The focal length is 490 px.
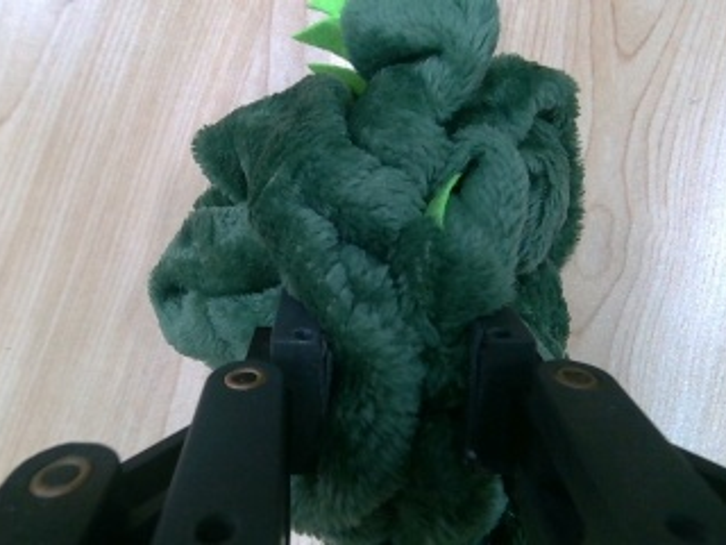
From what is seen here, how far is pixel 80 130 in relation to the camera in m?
0.178

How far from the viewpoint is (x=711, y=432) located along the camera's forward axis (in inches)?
6.36

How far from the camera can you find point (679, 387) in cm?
16.3

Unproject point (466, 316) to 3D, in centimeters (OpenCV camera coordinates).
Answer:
(1.7, 0.7, 8.2)

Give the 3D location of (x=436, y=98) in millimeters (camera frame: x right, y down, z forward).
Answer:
(11, -27, 77)

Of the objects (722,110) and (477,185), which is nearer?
(477,185)

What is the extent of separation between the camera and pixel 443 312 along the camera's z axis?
0.082 metres

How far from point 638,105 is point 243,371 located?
0.164 meters

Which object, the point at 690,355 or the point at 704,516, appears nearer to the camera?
the point at 704,516

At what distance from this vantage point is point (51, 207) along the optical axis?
0.176m

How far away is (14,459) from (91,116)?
5.11 inches

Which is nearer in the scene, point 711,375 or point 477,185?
point 477,185

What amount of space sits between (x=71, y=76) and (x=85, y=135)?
2.5 centimetres

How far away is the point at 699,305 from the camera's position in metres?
0.165

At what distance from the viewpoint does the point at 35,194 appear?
177mm

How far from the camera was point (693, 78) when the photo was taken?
0.562 feet

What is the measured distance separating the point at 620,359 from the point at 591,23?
114 mm

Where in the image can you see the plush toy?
(382, 228)
